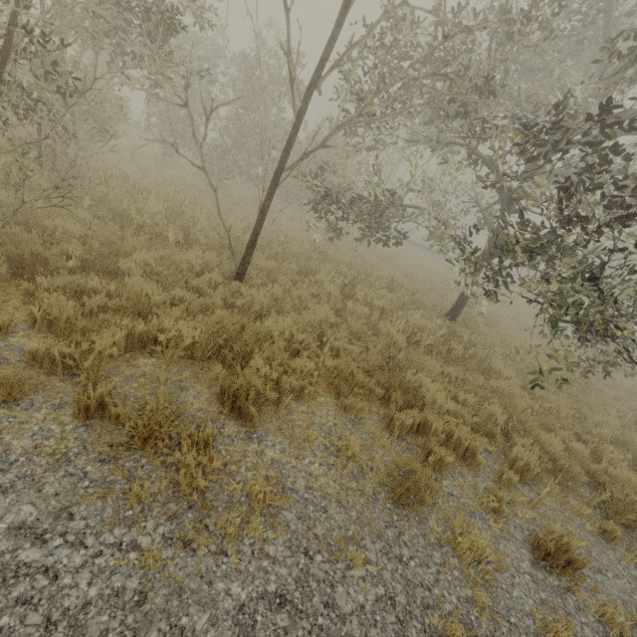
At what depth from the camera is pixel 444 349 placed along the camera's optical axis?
7.67 m

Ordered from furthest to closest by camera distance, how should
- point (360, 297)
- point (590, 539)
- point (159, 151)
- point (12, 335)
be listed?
1. point (159, 151)
2. point (360, 297)
3. point (590, 539)
4. point (12, 335)

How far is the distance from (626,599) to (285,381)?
486 centimetres

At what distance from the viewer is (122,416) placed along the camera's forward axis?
303 centimetres

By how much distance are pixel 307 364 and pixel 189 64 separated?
5.93m

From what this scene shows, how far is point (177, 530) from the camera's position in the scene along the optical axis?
2578mm

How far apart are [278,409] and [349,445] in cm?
105

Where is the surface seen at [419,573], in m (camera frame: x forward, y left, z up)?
(3.05, -0.97, -2.45)

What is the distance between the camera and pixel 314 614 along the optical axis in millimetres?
2447

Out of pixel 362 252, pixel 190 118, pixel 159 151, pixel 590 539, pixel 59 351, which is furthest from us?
pixel 159 151

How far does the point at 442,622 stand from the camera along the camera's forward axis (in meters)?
2.76

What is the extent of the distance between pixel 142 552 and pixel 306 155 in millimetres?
5958

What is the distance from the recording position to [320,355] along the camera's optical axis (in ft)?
18.2

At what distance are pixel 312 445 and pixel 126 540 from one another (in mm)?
2059

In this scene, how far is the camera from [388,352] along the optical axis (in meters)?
6.90

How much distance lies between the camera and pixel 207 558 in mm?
2488

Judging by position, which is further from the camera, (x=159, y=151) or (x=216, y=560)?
(x=159, y=151)

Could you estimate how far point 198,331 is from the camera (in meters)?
4.22

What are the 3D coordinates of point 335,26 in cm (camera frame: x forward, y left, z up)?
(505, -28, 463)

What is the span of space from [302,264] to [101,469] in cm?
736

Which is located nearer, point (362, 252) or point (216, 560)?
point (216, 560)

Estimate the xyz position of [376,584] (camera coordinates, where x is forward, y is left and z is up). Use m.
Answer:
(2.82, -0.51, -2.35)
